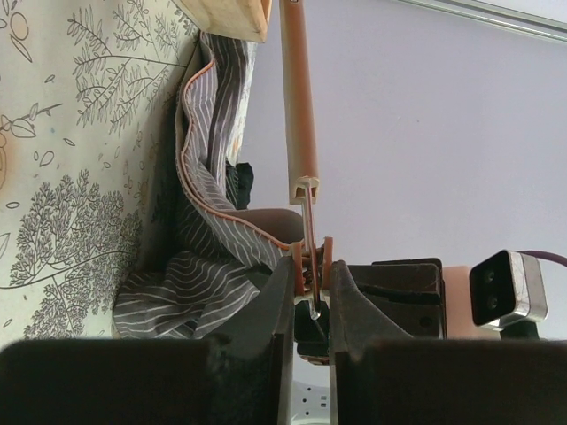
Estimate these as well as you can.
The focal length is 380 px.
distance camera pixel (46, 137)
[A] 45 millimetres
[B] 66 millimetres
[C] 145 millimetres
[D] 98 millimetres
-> C
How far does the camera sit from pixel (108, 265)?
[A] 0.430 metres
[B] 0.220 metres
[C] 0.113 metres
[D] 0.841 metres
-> B
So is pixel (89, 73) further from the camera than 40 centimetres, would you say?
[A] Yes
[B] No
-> B
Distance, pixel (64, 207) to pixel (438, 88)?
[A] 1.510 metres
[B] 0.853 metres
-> B
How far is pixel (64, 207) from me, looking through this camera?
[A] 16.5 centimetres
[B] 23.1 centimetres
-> A
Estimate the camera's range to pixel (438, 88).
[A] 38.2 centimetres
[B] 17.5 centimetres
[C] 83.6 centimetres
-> C
